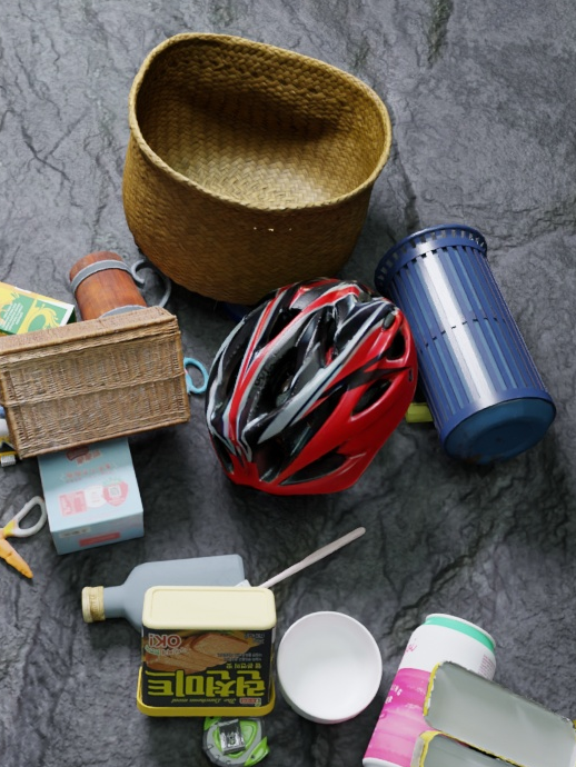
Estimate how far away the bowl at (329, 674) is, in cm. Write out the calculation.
Endpoints: (329, 611), (329, 724)
Actual size ≈ 11.2 cm
Size in the image = 724 − 611 = 113 px
Focal length ≈ 1020 px
Distance = focal length × actual size ÷ size in the image = 1020 × 11.2 ÷ 113 = 101.1 cm
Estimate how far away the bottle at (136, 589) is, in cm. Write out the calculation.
Endpoints: (84, 620), (239, 555)
Actual size ≈ 17.0 cm
Size in the image = √((239 − 84)² + (620 − 555)²) = 168 px
Distance = focal length × actual size ÷ size in the image = 1020 × 17.0 ÷ 168 = 103.2 cm
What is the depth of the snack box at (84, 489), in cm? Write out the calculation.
Endpoints: (80, 447), (102, 545)
Actual size ≈ 10.4 cm
Size in the image = √((102 − 80)² + (545 − 447)²) = 100 px
Distance = focal length × actual size ÷ size in the image = 1020 × 10.4 ÷ 100 = 106.1 cm
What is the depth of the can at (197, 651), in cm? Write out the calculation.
Endpoints: (140, 651), (273, 651)
Actual size ≈ 12.7 cm
Size in the image = 273 − 140 = 133 px
Distance = focal length × actual size ÷ size in the image = 1020 × 12.7 ÷ 133 = 97.4 cm
